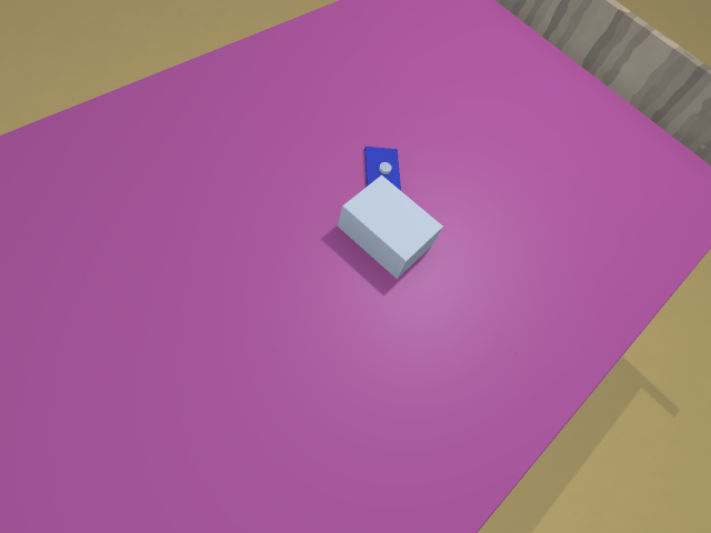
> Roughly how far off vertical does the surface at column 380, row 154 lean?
About 90°.
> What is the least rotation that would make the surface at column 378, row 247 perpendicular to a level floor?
About 0°.
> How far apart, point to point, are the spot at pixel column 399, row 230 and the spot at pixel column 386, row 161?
About 18 centimetres.
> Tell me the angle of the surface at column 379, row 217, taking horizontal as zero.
About 0°.
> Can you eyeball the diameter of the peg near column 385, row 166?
About 2 centimetres.
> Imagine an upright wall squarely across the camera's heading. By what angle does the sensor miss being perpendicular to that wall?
About 30°.
